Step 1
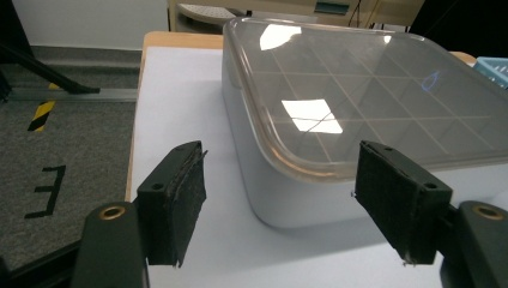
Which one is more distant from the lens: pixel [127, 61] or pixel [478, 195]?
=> Pixel [127, 61]
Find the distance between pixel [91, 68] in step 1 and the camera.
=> Around 1.339m
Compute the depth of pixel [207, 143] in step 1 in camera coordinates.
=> Around 0.272m
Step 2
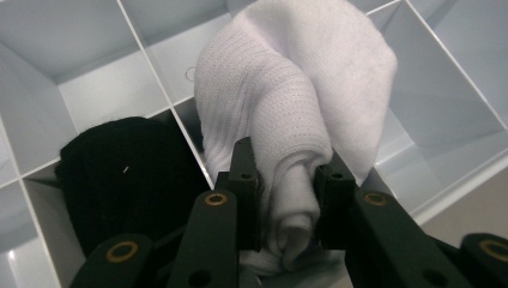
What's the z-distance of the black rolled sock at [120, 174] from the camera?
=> Around 0.088m
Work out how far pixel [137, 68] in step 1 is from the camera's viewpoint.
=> Around 1.401m
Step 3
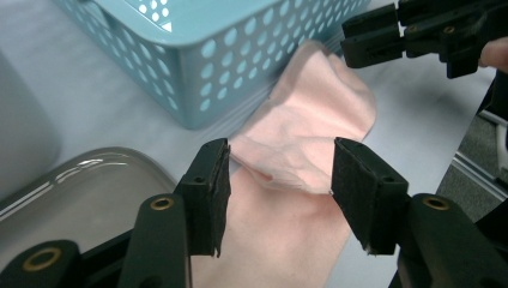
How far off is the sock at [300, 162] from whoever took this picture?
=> Around 0.172m
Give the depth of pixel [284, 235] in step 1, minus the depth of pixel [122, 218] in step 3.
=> 0.071m
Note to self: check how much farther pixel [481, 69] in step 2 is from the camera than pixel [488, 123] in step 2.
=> Around 0.044m
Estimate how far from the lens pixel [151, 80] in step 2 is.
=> Around 0.166m
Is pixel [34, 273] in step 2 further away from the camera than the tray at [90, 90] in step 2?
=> No
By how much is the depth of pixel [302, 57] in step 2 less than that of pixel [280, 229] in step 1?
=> 0.138m
